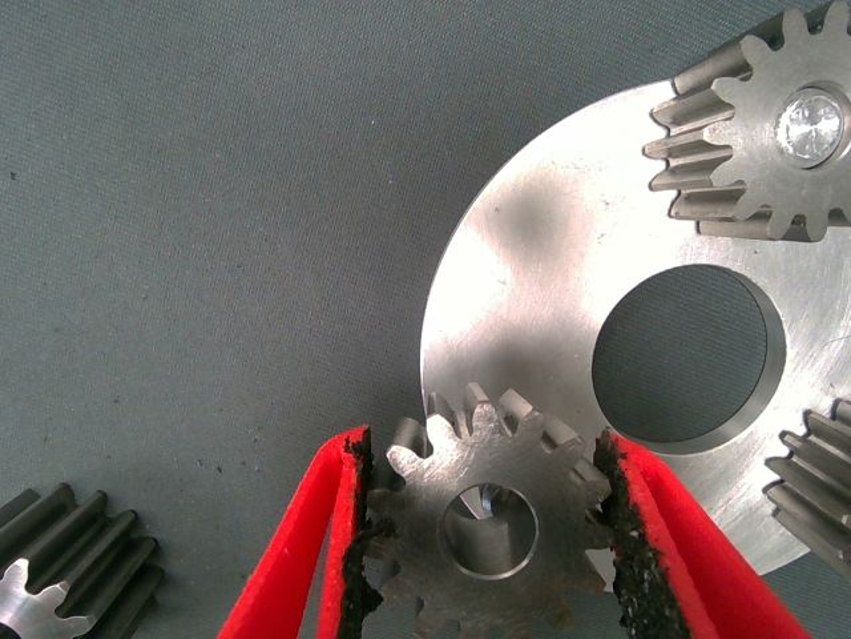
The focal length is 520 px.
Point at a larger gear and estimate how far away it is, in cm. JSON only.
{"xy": [495, 506], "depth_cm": 9.3}
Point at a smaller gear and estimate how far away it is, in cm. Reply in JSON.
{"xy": [811, 495], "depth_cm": 12.8}
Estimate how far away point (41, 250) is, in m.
0.13
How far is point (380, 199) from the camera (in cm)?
12.6
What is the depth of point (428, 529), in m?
0.08
